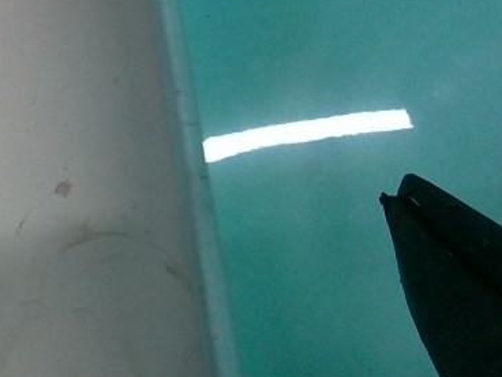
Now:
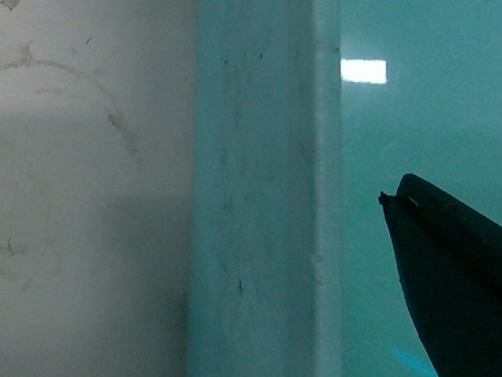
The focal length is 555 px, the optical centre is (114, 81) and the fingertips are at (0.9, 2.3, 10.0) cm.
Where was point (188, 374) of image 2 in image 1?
out of view
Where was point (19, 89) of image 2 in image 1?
[87, 262]
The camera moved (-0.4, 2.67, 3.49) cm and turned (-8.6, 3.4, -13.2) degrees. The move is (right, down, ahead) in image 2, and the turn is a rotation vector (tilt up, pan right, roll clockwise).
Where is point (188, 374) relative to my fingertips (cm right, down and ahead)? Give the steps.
Same point in image 1: out of view, so can't triangulate
Depth by eye ≈ 14.6 cm
Right of the camera = (x - centre x) · depth / focal length = (188 - 114) · 14.6 / 555 = 1.9 cm
Down from the camera = (y - centre y) · depth / focal length = (374 - 81) · 14.6 / 555 = 7.7 cm
From the fingertips = (right, down, depth) - fingertips = (1.9, 7.7, 14.6) - (0.9, 2.3, 10.0) = (1.0, 5.4, 4.6) cm
Between the fingers? no
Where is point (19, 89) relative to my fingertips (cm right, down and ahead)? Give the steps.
Same point in image 1: (87, 262)
Lens distortion: small
With the camera's turn undone = (87, 262) rotated by (8.6, -3.4, 13.2) degrees = (25, 161)
Shift in y = 161 - 89 = 72 px
Pixels from centre = 161 - 81 = 80 px
Depth = (focal length · move down - pixels from centre · move ahead) / shift = (555 · 2.67 - 80 · 3.49) / 72 = (1481.85 - 279.2) / 72 = 1202.65 / 72 = 16.7 cm
Right of the camera = (x - centre x) · depth / focal length = (19 - 114) · 16.7 / 555 = -2.9 cm
Down from the camera = (y - centre y) · depth / focal length = (89 - 81) · 16.7 / 555 = 0.2 cm
From the fingertips = (right, down, depth) - fingertips = (-2.9, 0.2, 16.7) - (0.9, 2.3, 10.0) = (-3.8, -2.1, 6.7) cm
Between the fingers? no
